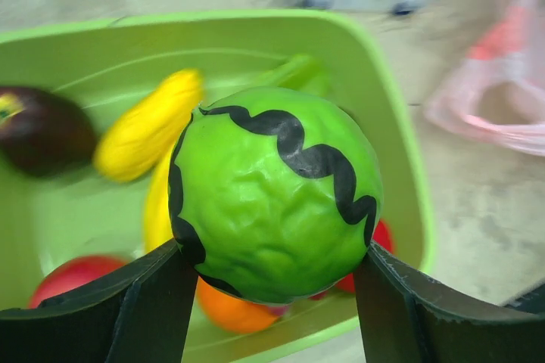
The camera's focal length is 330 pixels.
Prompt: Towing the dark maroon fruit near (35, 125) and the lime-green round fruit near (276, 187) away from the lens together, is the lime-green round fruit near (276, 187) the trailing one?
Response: yes

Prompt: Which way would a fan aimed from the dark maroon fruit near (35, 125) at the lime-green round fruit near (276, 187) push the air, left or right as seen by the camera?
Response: right

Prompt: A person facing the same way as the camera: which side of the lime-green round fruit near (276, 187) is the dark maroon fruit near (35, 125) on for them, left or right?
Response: left

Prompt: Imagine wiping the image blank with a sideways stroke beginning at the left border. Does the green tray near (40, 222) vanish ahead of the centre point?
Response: yes

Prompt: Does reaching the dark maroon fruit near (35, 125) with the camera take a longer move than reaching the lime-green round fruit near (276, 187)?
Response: yes

